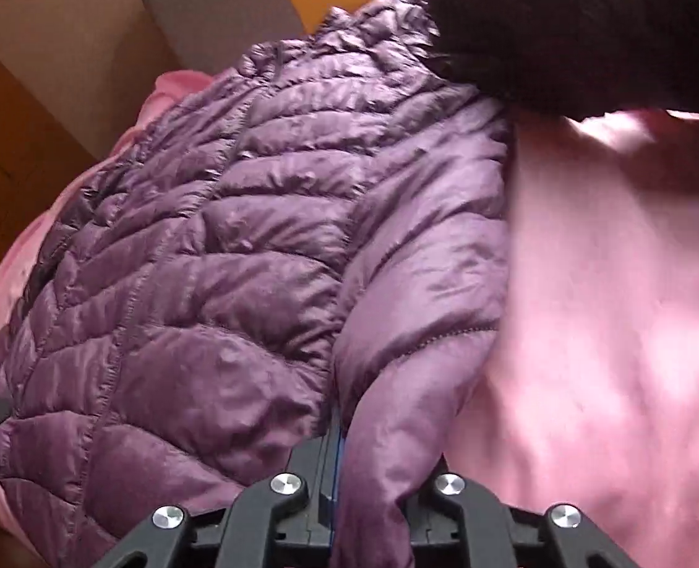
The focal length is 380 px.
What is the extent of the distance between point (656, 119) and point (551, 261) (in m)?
0.161

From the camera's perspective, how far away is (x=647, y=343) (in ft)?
0.410

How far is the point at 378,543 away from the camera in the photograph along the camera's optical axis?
0.224 feet

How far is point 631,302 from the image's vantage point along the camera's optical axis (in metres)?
0.139

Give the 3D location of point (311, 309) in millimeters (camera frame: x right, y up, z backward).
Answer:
(-18, -12, -184)

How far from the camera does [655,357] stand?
0.120 m

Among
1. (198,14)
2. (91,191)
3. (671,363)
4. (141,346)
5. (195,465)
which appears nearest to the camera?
(671,363)

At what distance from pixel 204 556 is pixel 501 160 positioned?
223mm

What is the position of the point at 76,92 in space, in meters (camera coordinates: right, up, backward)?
(-1.134, 0.829, -1.133)

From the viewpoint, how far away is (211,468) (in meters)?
0.163

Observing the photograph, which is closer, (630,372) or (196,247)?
(630,372)

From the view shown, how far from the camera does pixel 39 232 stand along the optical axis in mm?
606

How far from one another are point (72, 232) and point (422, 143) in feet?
1.290

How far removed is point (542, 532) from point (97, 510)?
23.8 centimetres

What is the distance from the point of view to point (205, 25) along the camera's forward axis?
0.821 meters

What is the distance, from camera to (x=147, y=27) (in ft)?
3.226

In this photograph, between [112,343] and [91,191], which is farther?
[91,191]

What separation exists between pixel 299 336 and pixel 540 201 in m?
0.150

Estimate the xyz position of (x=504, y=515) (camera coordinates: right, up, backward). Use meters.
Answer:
(0.032, -0.048, -0.064)

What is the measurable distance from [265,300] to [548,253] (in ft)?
0.478

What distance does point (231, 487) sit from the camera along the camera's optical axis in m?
0.154

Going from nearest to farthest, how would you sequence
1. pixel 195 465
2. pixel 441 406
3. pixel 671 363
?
pixel 441 406 → pixel 671 363 → pixel 195 465

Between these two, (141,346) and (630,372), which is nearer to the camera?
(630,372)
